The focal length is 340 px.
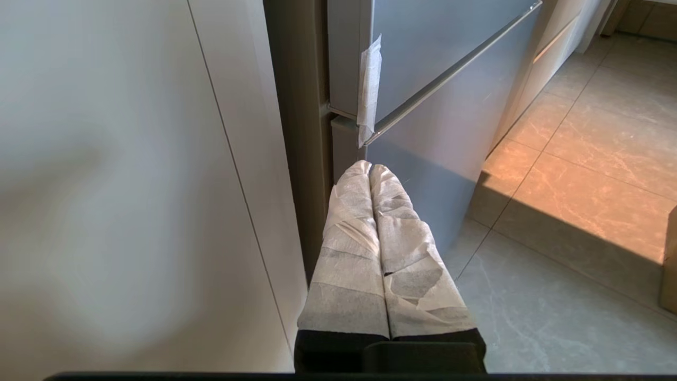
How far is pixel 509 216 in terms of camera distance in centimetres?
131.8

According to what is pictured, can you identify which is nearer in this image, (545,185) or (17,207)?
(17,207)

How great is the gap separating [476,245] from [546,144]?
0.74 m

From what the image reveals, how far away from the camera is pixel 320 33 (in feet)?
1.01

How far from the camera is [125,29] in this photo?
21.6cm

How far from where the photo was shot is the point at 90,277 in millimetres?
274

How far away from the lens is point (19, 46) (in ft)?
0.60

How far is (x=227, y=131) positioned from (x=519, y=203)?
132.9cm

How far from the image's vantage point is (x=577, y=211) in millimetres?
1333

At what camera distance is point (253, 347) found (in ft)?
1.81

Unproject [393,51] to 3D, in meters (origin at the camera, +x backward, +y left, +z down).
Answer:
(-0.323, -0.053, -0.132)

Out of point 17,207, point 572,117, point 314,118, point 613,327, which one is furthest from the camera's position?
point 572,117

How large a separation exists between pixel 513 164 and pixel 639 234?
50.4 centimetres

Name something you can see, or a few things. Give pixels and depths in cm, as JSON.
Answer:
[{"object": "tape strip", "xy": [368, 87], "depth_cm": 31.0}]

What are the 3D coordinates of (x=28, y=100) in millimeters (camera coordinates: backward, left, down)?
(-196, 172, -52)

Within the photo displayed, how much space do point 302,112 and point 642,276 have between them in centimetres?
134.7

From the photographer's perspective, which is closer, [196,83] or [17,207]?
[17,207]

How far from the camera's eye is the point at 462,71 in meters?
0.50
